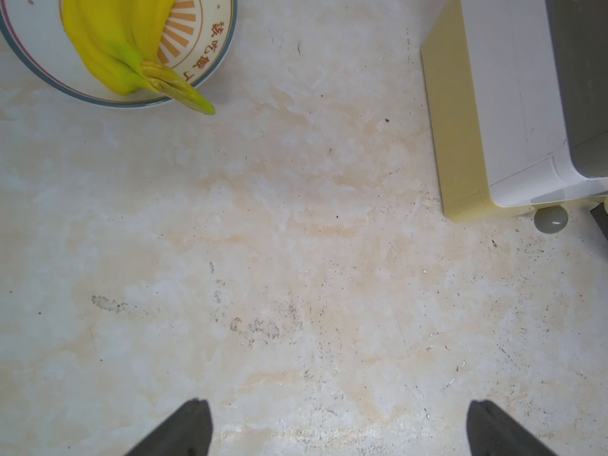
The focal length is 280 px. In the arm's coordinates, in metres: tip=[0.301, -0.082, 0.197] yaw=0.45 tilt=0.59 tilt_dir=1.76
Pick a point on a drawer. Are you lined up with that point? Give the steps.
Drawer: at (505, 94)
Spot straight below the gripper: (297, 323)
Error right in the image ≈ 0.142 m
Error up in the image ≈ 0.167 m
Image right, in the arm's axes = (cos(yaw), sin(yaw)) = (cos(0.45), sin(0.45)) = (0.900, 0.435)
Image up, in the arm's axes = (-sin(yaw), cos(yaw)) = (-0.435, 0.900)
Move = error right * image right + error up * image up = 0.142 * (0.900, 0.435) + 0.167 * (-0.435, 0.900) = (0.055, 0.212) m
Target = tip + move = (0.301, -0.082) + (0.055, 0.212) = (0.356, 0.130) m
Length of the move = sqrt(0.055^2 + 0.212^2) = 0.219 m
Lined up (within 0.02 m)? 0.219 >= 0.02, so no
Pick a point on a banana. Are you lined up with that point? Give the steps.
Banana: at (112, 41)
Spot straight below the gripper: (297, 323)
Error right in the image ≈ -0.147 m
Error up in the image ≈ 0.210 m
Image right, in the arm's axes = (cos(yaw), sin(yaw)) = (cos(0.45), sin(0.45)) = (0.900, 0.435)
Image up, in the arm's axes = (-sin(yaw), cos(yaw)) = (-0.435, 0.900)
Move = error right * image right + error up * image up = -0.147 * (0.900, 0.435) + 0.210 * (-0.435, 0.900) = (-0.224, 0.125) m
Target = tip + move = (0.301, -0.082) + (-0.224, 0.125) = (0.077, 0.043) m
Length of the move = sqrt((-0.224)^2 + 0.125^2) = 0.257 m
Lined up (within 0.02 m)? 0.257 >= 0.02, so no
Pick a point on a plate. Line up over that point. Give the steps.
Plate: at (33, 50)
Spot straight below the gripper: (297, 323)
Error right in the image ≈ -0.233 m
Error up in the image ≈ 0.227 m
Image right, in the arm's axes = (cos(yaw), sin(yaw)) = (cos(0.45), sin(0.45)) = (0.900, 0.435)
Image up, in the arm's axes = (-sin(yaw), cos(yaw)) = (-0.435, 0.900)
Move = error right * image right + error up * image up = -0.233 * (0.900, 0.435) + 0.227 * (-0.435, 0.900) = (-0.308, 0.103) m
Target = tip + move = (0.301, -0.082) + (-0.308, 0.103) = (-0.007, 0.021) m
Length of the move = sqrt((-0.308)^2 + 0.103^2) = 0.325 m
Lined up before moving (within 0.02 m)? 0.325 >= 0.02, so no
